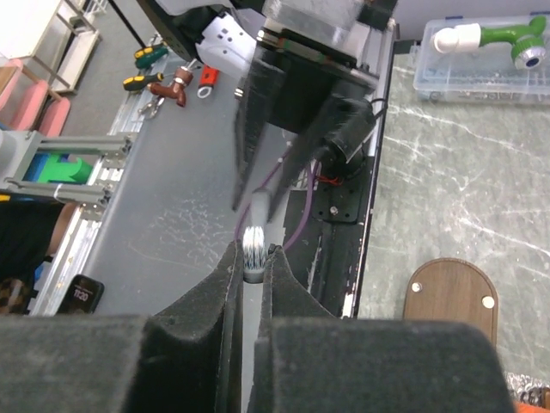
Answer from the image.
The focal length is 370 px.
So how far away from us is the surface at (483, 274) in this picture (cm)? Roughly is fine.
Looks like 45 centimeters.
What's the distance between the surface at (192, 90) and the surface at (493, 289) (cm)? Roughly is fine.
66 centimeters or so.
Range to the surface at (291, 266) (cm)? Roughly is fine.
It's roughly 56 centimeters from the lens.
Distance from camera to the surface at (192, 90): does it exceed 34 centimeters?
Yes.
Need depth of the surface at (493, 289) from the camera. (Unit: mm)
441 millimeters from the camera.
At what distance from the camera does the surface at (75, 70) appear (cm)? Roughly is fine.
I'd say 254 centimeters.
